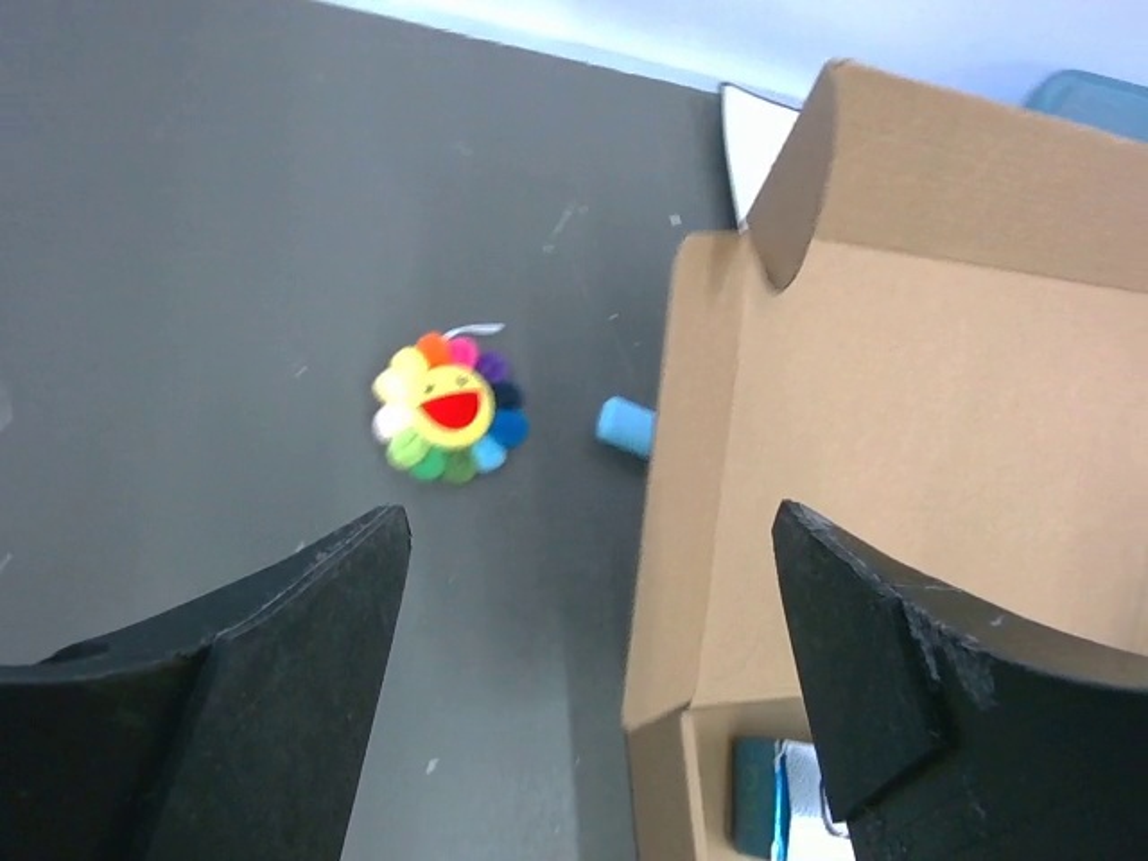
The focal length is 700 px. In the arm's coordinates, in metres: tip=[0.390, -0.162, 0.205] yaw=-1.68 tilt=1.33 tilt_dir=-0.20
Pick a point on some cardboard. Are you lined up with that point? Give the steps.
Cardboard: pixel (910, 357)
Where the gripper would land if lowered vertically: (446, 644)
Gap right in the image ≈ 0.148 m
Gap up in the image ≈ 0.096 m
Image right, in the arm's axes = (cos(yaw), sin(yaw)) = (cos(-1.68), sin(-1.68)) = (-0.109, -0.994)
Image up, in the arm's axes = (-sin(yaw), cos(yaw)) = (0.994, -0.109)
Move = gap right × image right + gap up × image up = 0.148 × (-0.109, -0.994) + 0.096 × (0.994, -0.109) = (0.079, -0.158) m
New position = tip + move = (0.390, -0.162) + (0.079, -0.158) = (0.469, -0.320) m
Length of the move = √(0.079² + (-0.158)²) = 0.177 m
Lined up (within 0.02 m)? 0.177 ≥ 0.02, so no
